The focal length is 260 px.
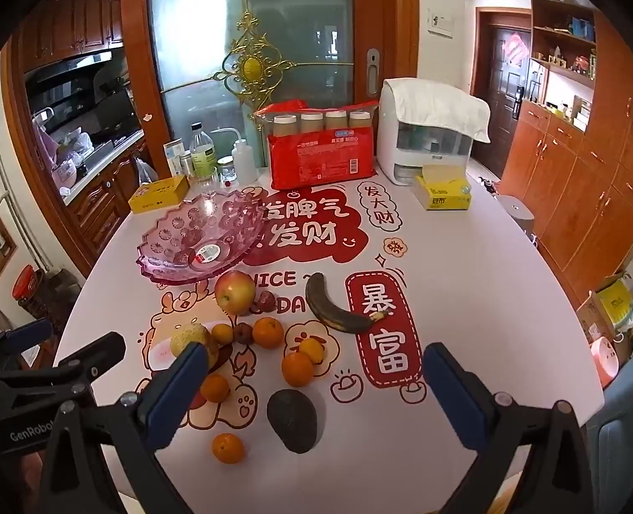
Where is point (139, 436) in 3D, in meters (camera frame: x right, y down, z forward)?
(-0.052, 0.051, 0.047)

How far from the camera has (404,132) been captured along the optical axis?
563 millimetres

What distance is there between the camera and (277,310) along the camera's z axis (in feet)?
1.33

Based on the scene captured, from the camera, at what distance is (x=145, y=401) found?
0.06m

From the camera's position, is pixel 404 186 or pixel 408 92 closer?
pixel 408 92

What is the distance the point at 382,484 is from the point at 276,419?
16.0 cm

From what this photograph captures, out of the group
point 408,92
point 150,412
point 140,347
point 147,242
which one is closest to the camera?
point 150,412

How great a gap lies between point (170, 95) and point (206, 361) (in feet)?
2.82

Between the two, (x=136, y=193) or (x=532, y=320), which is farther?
(x=136, y=193)

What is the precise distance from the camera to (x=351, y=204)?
61.3 cm

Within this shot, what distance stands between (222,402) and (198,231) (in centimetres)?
38.5

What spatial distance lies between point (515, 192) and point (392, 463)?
231.5cm

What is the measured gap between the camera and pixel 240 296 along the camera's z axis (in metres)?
0.37

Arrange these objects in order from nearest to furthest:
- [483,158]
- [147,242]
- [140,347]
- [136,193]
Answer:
[140,347] < [147,242] < [136,193] < [483,158]

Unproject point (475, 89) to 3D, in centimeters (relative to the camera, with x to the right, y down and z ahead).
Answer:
(200.3, -215.8, 226.4)

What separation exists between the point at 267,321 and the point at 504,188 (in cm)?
239.4

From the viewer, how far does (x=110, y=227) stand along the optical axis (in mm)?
1284

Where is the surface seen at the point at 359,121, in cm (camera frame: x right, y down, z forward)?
(11.2, -35.7, 60.1)

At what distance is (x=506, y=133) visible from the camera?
2.13 metres

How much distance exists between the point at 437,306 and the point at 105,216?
1823 mm

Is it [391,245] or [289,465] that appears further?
[391,245]

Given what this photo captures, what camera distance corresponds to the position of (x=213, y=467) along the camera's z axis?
225 millimetres

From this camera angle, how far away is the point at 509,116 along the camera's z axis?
1.99m
